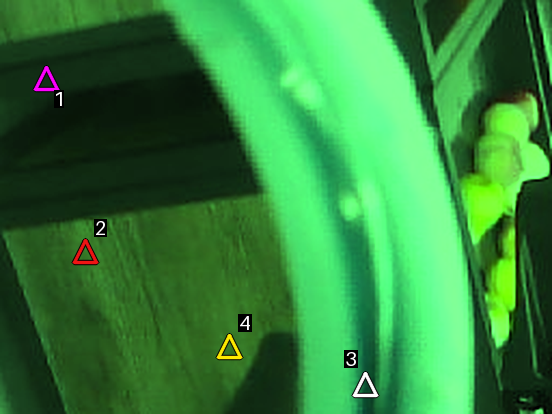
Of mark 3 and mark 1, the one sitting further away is mark 1.
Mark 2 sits 1.36 m from the camera.
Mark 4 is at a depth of 1.34 m.
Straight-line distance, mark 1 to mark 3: 1.25 m.
